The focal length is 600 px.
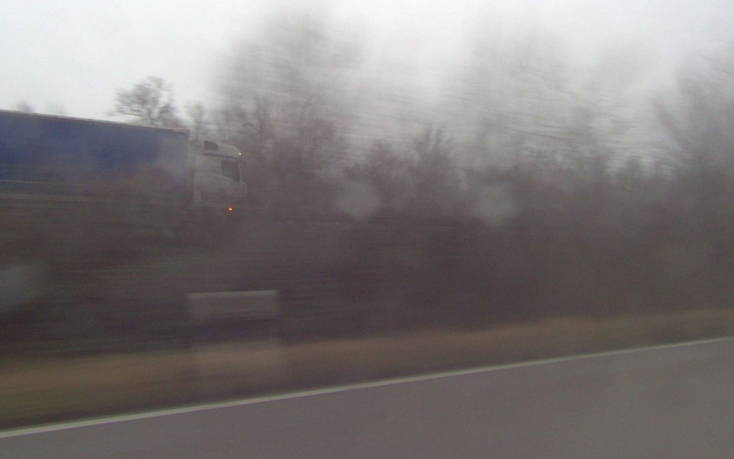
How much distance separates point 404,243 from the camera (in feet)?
40.2

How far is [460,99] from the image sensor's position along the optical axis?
15.9m

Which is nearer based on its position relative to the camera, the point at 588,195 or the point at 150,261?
the point at 150,261

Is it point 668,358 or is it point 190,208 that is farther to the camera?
point 190,208

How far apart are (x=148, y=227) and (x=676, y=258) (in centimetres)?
1460

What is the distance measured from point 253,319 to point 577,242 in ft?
32.1

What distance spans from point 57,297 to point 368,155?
675cm

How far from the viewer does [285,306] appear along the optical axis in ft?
35.3

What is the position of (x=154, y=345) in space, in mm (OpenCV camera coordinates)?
(-3112, 1631, 8561)

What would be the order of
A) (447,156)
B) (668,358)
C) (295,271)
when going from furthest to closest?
(447,156)
(295,271)
(668,358)

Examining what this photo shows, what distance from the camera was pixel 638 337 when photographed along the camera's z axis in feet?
30.5

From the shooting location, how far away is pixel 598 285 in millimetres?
16007

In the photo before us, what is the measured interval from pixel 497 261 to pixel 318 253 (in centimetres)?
527

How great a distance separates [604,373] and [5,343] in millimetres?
8120

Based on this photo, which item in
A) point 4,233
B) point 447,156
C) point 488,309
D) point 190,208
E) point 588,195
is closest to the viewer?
point 4,233

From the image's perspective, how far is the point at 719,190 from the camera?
21.5 meters

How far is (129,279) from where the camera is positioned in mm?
9395

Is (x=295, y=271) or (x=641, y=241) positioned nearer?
(x=295, y=271)

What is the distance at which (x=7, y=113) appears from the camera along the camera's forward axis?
68.1 feet

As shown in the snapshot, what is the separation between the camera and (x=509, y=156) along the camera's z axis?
15.0 metres

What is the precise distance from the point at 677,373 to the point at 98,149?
844 inches

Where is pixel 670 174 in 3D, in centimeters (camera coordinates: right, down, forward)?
(990, -174, 2078)

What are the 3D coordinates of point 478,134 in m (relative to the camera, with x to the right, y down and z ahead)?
(2.57, -2.10, 14.28)
